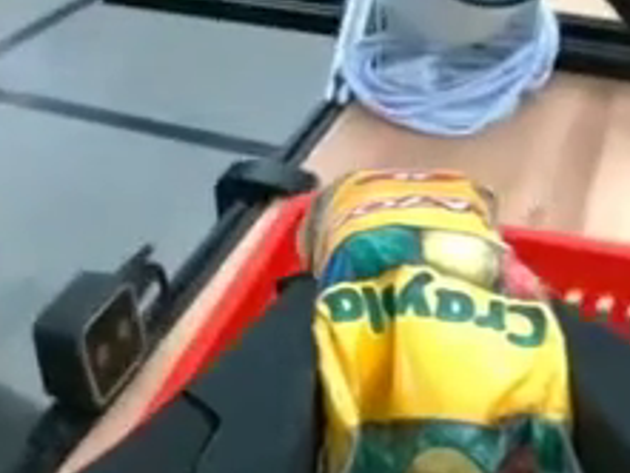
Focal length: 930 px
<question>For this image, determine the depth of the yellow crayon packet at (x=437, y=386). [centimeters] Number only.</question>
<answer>7.9</answer>
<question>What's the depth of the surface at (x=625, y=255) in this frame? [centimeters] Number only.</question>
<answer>21.6</answer>
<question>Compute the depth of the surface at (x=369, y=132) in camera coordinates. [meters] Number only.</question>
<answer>0.636</answer>
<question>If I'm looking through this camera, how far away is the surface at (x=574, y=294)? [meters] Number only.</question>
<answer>0.223</answer>
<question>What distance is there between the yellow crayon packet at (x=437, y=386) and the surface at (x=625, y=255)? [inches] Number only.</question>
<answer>6.0</answer>
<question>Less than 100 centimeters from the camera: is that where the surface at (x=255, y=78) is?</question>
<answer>no</answer>
